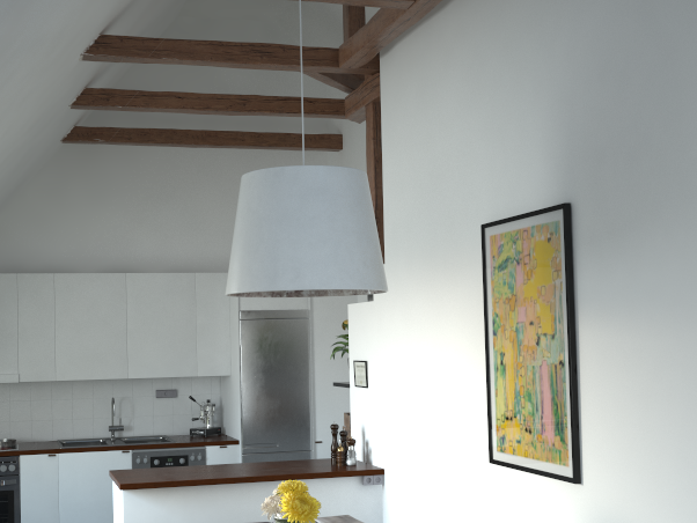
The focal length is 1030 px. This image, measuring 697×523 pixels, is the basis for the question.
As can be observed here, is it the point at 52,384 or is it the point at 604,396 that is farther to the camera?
the point at 52,384

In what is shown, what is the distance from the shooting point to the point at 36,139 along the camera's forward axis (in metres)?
7.24

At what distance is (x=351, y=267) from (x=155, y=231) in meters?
5.45

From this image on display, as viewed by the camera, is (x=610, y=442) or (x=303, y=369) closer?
(x=610, y=442)

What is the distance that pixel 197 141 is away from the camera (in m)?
9.02

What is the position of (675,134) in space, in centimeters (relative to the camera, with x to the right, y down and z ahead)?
(116, -45, 375)

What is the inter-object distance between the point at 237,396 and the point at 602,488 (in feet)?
16.1

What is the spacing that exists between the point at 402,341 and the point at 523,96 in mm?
1964

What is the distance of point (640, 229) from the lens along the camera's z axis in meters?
3.94

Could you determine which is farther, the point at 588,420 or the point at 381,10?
the point at 381,10

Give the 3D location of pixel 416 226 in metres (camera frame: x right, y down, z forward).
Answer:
(0.39, -0.20, 6.06)

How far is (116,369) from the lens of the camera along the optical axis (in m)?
8.62

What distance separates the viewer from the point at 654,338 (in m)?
3.85

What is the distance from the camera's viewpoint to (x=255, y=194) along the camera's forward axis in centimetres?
422

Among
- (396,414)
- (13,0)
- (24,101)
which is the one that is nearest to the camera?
(13,0)

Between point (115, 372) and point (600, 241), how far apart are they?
17.8ft

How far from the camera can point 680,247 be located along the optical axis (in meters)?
3.71

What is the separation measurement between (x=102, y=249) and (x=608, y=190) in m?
5.92

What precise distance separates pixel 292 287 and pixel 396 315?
7.77 feet

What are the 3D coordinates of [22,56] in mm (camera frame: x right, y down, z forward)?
(-1493, -941, 4678)

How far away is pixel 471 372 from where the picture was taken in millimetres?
5330

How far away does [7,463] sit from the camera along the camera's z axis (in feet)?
26.3

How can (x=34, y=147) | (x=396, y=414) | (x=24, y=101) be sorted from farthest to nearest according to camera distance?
(x=34, y=147), (x=396, y=414), (x=24, y=101)
